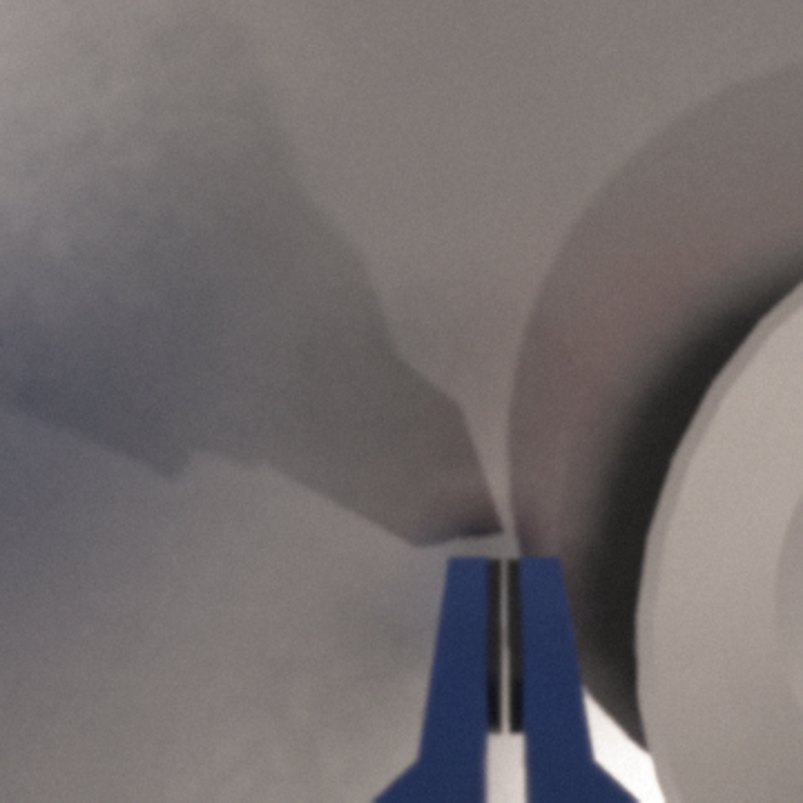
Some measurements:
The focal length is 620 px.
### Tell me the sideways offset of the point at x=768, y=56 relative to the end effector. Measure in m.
right 0.056 metres

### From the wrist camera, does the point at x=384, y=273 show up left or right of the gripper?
left

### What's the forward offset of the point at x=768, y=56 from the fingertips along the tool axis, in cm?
about 7.6 centimetres

